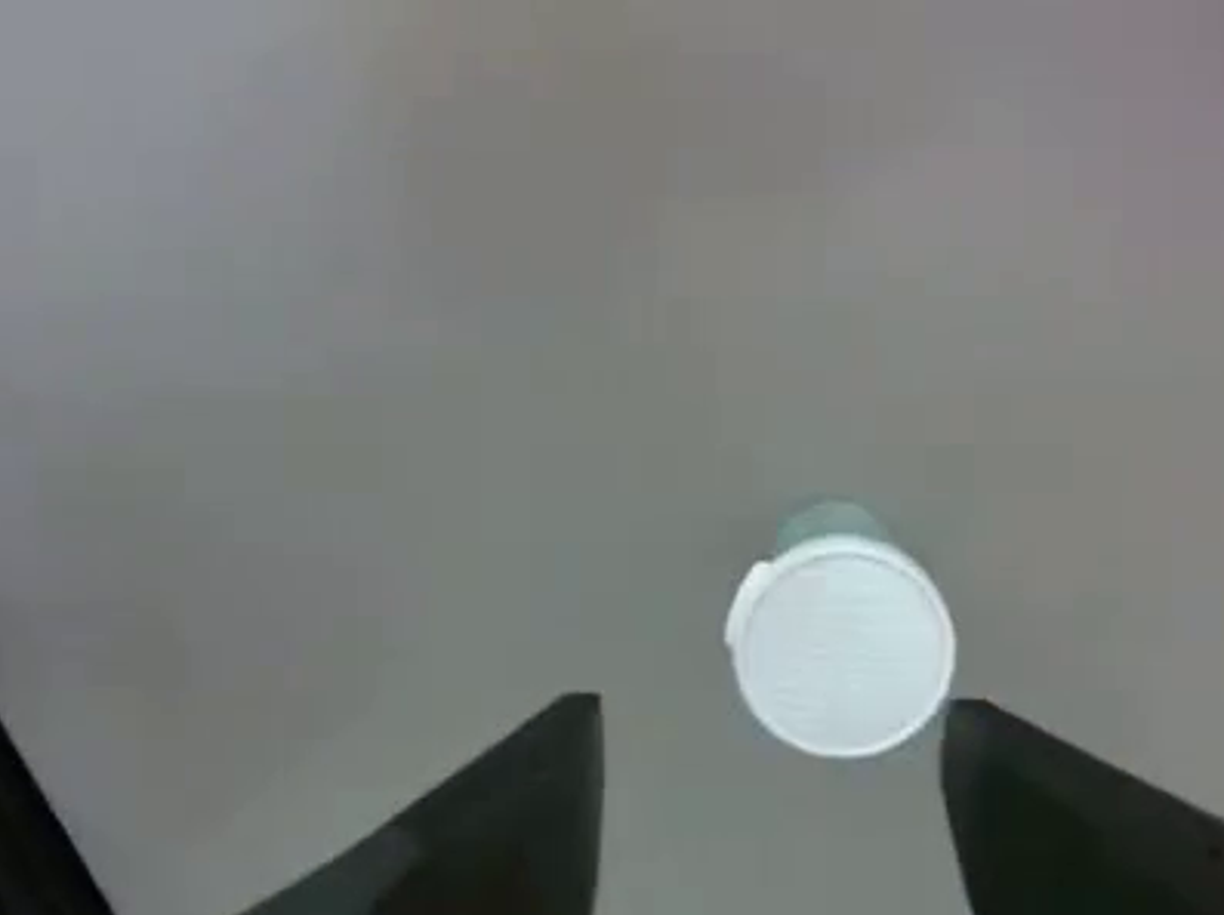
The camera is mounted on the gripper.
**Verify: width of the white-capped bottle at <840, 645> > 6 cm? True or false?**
false

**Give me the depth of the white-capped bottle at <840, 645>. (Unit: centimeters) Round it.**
13 cm

